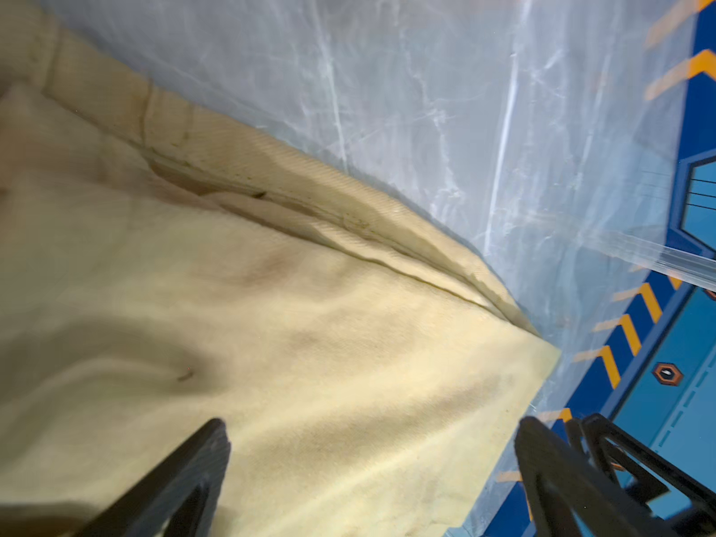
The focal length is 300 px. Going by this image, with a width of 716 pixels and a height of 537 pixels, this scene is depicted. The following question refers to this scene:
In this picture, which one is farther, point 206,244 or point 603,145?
point 603,145

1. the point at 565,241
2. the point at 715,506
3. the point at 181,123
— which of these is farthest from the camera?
the point at 565,241

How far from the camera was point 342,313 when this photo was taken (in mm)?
146

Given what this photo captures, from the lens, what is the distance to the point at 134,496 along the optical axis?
0.07 metres

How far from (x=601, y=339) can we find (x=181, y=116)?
77.7cm

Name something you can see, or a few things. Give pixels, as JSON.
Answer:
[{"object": "pants", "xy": [279, 325]}]

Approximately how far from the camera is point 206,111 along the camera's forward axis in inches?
3.94

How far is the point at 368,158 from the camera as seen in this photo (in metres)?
0.14

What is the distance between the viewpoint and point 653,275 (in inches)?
26.27

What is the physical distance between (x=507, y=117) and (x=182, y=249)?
0.19 meters

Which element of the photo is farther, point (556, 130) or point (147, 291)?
point (556, 130)

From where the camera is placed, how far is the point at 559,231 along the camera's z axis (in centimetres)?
28.4

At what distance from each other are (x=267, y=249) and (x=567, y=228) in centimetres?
30.3

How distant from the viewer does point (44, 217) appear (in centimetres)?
8.6

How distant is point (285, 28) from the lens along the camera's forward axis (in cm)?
10.3

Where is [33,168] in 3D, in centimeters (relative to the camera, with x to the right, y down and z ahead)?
(-8.4, -2.5, 8.3)

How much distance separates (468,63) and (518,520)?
33.74 inches

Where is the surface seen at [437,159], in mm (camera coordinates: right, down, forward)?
(44, -56, 162)
